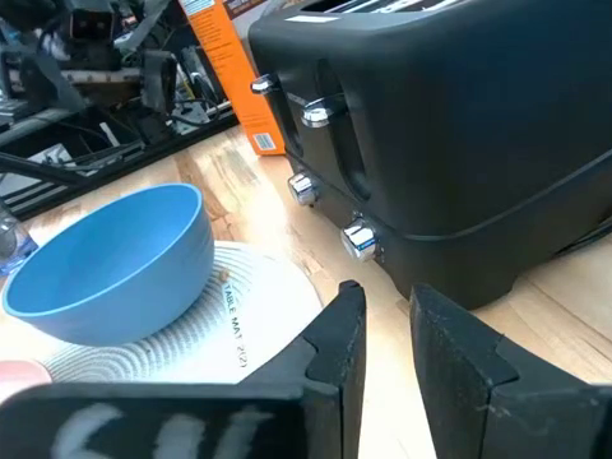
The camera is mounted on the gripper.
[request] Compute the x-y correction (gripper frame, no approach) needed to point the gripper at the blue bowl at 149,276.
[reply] Left: 13.8 centimetres, down: 6.5 centimetres
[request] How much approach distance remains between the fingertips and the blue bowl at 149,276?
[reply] About 14.4 centimetres
